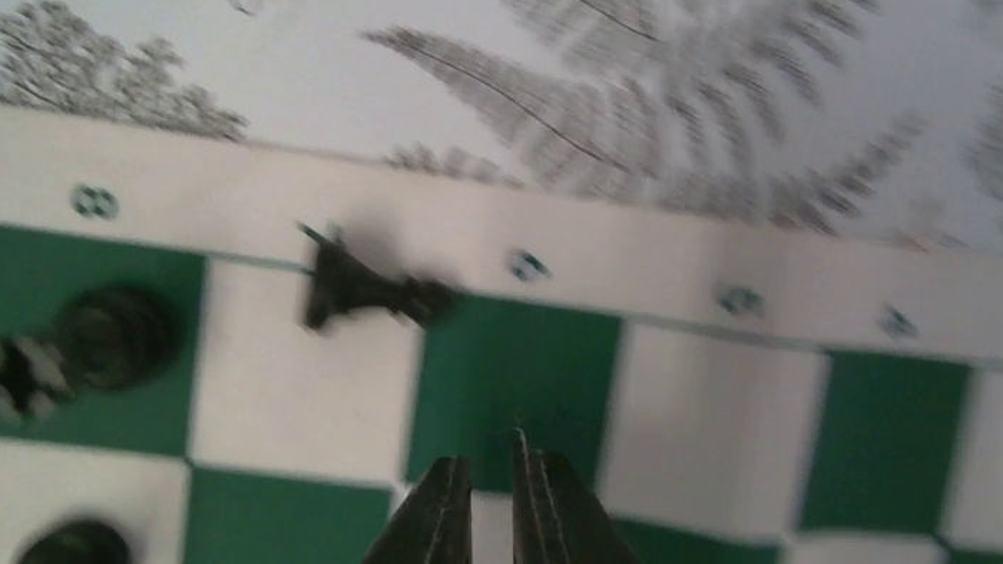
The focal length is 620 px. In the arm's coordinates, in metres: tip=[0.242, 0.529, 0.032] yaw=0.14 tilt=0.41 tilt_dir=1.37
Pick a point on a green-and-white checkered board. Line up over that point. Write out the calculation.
Green-and-white checkered board: pixel (837, 463)
Spot straight below the gripper: (493, 453)
Error right in the image ≈ 0.066 m
Error up in the image ≈ -0.004 m
Image right, in the arm's axes = (cos(yaw), sin(yaw)) = (cos(0.14), sin(0.14)) = (0.990, 0.140)
Image up, in the arm's axes = (-sin(yaw), cos(yaw)) = (-0.140, 0.990)
Move = error right × image right + error up × image up = 0.066 × (0.990, 0.140) + (-0.004) × (-0.140, 0.990) = (0.066, 0.005) m
Goal = tip + move = (0.242, 0.529) + (0.066, 0.005) = (0.308, 0.534) m
Distance to move = √(0.066² + 0.005²) = 0.066 m
Lined up to begin with (within 0.02 m)? 0.066 ≥ 0.02, so no
